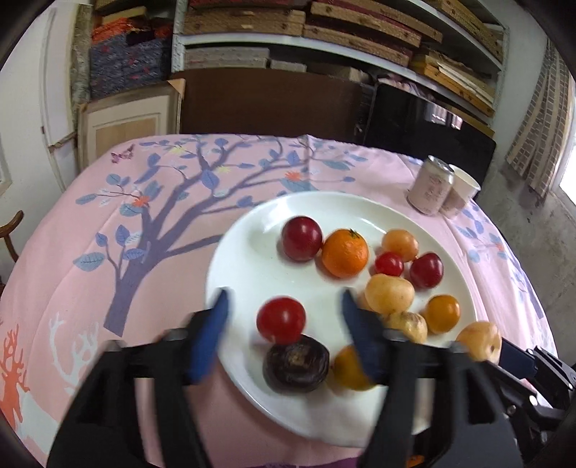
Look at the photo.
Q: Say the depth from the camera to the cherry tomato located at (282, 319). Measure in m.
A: 0.115 meters.
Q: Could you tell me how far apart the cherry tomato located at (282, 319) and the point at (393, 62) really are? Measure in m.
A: 1.212 meters.
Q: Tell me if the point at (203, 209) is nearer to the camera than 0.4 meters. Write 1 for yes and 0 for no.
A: 1
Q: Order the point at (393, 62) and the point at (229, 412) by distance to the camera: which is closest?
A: The point at (229, 412).
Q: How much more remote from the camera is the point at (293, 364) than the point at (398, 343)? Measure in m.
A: 0.051 meters.
